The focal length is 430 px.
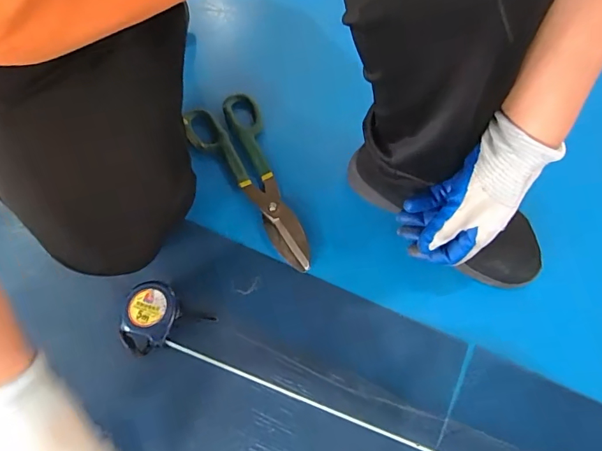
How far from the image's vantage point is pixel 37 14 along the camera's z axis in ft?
0.634

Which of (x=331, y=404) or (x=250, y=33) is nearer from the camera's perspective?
(x=331, y=404)

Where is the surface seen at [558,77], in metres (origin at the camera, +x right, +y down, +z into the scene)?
(0.186, -0.107, 0.309)

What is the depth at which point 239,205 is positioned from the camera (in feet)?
1.902

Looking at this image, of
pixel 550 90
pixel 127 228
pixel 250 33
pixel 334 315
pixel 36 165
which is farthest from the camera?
pixel 250 33

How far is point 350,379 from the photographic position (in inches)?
18.40

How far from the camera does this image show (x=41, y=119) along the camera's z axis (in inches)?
15.52

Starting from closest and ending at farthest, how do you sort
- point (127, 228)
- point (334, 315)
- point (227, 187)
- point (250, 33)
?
point (127, 228) → point (334, 315) → point (227, 187) → point (250, 33)

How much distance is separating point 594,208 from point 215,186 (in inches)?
55.76

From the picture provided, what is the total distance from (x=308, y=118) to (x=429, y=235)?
38.2 centimetres

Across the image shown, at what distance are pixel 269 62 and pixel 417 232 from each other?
1.430 feet

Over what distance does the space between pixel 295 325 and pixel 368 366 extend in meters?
0.095

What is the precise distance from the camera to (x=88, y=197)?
0.422 meters

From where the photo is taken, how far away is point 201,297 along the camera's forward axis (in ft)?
1.680

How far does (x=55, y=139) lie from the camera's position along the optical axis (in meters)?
0.402

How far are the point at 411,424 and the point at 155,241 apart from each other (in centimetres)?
33.0

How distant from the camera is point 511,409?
1.431ft

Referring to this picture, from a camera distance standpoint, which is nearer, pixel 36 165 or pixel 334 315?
pixel 36 165

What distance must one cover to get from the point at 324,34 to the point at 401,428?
57.5 cm

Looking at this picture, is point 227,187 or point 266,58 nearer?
point 227,187

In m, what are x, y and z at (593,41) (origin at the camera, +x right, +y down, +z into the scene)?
(0.196, -0.123, 0.287)

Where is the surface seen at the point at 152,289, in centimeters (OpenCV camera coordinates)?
(-16.8, 7.3, 48.8)

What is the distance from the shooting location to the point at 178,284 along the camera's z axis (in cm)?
51.8
